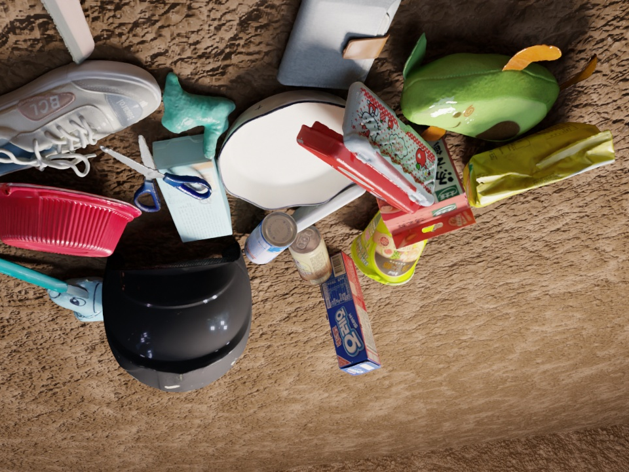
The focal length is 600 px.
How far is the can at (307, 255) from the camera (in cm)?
99.6
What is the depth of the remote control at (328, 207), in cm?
87.8
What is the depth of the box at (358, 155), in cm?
71.9
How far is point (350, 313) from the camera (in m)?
1.000
